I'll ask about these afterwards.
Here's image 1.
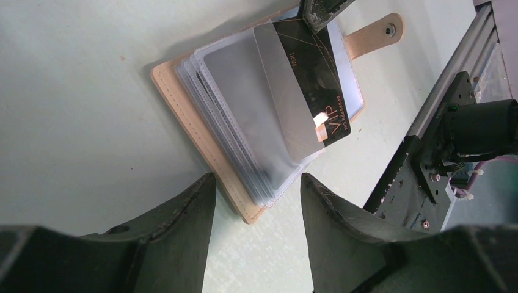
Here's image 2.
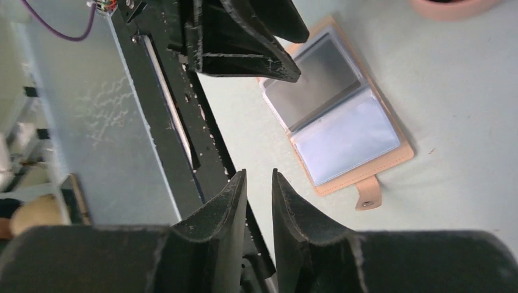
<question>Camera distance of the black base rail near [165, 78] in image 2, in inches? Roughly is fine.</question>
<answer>around 16in</answer>
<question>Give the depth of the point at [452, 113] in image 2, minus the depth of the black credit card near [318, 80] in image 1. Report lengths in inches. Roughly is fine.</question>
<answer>2in</answer>
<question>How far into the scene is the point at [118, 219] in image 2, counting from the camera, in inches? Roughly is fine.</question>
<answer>around 20in</answer>
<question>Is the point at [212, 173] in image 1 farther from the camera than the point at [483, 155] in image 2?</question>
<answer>no</answer>
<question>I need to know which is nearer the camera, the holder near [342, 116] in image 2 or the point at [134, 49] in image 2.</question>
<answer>the holder near [342, 116] in image 2</answer>
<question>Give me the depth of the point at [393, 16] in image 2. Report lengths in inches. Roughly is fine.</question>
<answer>around 9in</answer>
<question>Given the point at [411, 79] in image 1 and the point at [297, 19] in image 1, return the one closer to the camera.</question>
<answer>the point at [297, 19] in image 1</answer>
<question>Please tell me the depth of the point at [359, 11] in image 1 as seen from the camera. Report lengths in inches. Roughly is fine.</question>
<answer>around 10in</answer>
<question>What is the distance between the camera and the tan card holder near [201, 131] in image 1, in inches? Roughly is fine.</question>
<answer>around 6in</answer>
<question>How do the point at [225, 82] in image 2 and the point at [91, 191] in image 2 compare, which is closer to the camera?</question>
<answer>the point at [225, 82] in image 2</answer>
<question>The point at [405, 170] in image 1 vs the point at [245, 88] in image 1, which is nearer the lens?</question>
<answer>the point at [245, 88] in image 1</answer>
